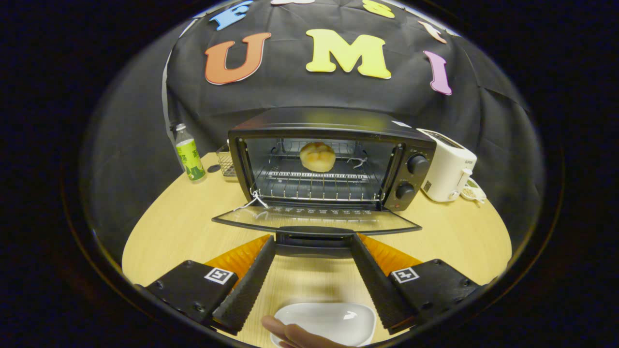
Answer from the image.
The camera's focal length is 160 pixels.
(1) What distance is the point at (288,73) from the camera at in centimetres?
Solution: The depth of the point at (288,73) is 47.1 cm.
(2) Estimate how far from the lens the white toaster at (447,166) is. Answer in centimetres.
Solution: The image puts the white toaster at (447,166) at a depth of 26.6 cm.
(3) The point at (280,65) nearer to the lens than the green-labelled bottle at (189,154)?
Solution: No
